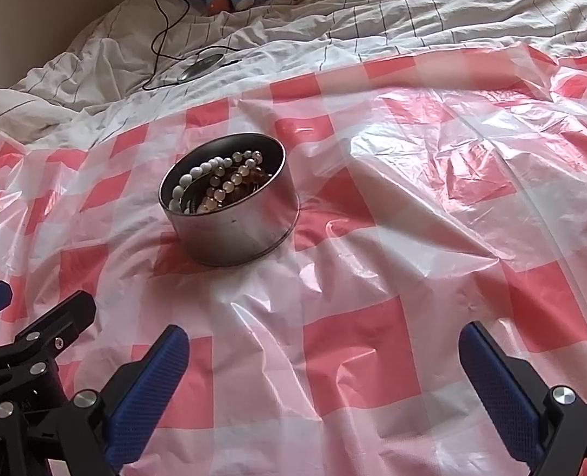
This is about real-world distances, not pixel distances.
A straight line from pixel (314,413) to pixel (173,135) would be 0.342 meters long.
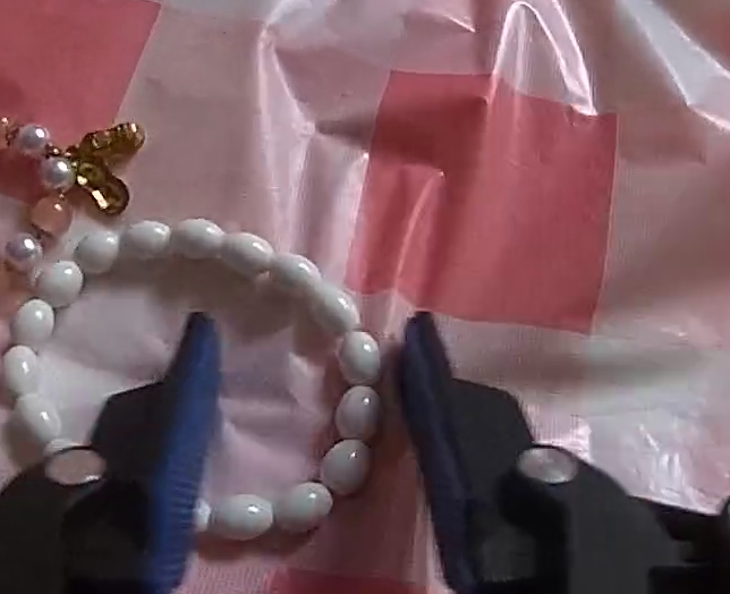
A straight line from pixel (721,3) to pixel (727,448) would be 0.114 meters long.
